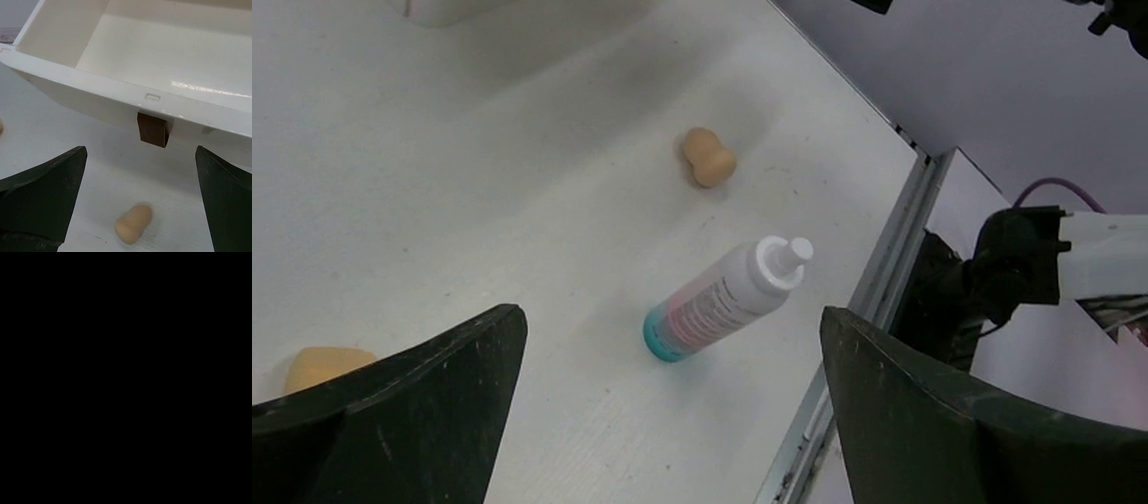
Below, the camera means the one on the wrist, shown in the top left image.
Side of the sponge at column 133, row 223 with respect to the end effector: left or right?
Left, as far as I can tell.
